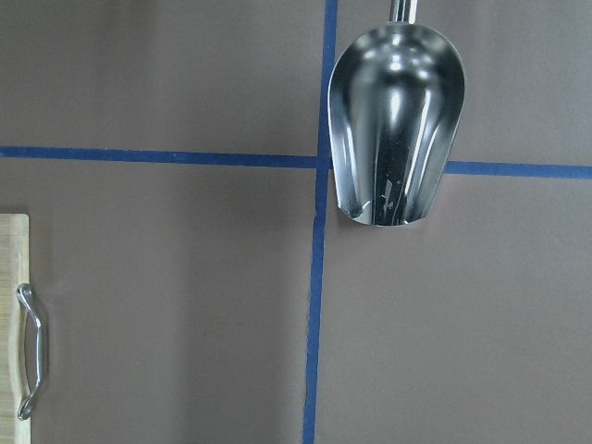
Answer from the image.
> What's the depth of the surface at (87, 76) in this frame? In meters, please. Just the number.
0.373
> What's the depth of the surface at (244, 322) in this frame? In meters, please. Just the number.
0.364
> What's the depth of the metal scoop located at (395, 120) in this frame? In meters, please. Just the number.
0.311
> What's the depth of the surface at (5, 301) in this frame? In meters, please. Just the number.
0.367
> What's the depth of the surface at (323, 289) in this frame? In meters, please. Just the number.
0.356
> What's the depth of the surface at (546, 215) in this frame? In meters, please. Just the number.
0.337
